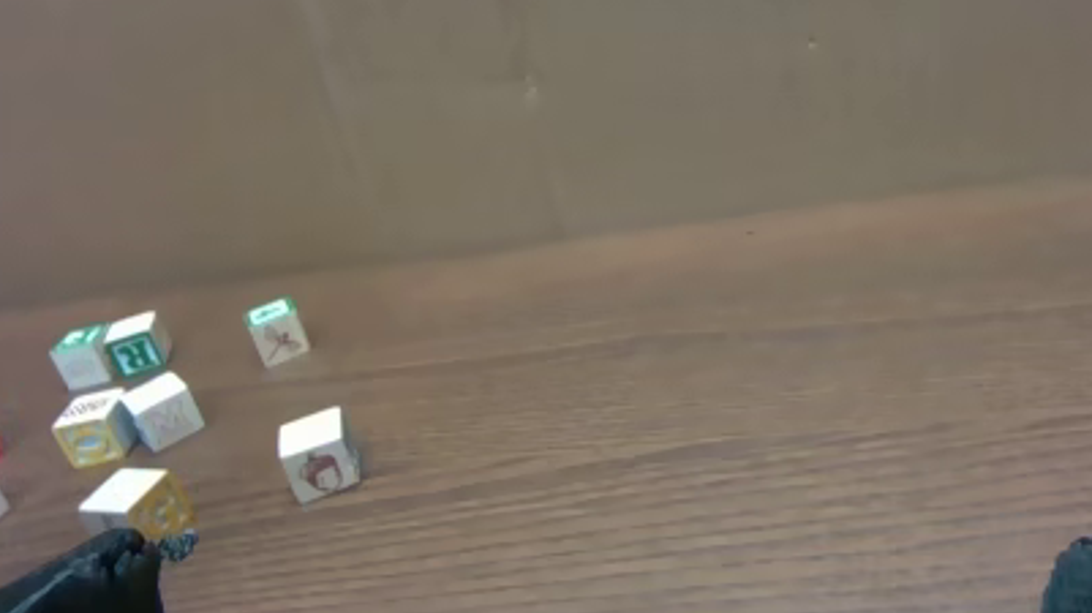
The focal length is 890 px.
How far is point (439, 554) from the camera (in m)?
0.38
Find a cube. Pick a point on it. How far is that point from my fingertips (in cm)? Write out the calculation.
Where the fingertips would meet: at (624, 583), depth ≈ 9.5 cm
Cube: at (317, 450), depth ≈ 41.7 cm
Ahead = object depth - fingertip depth = 41.7 - 9.5 = 32.2 cm
Right of the fingertips ≈ -14.6 cm
Down from the fingertips ≈ 5.6 cm
Distance = √(ahead² + right² + down²) = √(32.2² + (-14.6)² + 5.6²) = 35.8 cm
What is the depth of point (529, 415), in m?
0.46
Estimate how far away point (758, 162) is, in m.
0.61
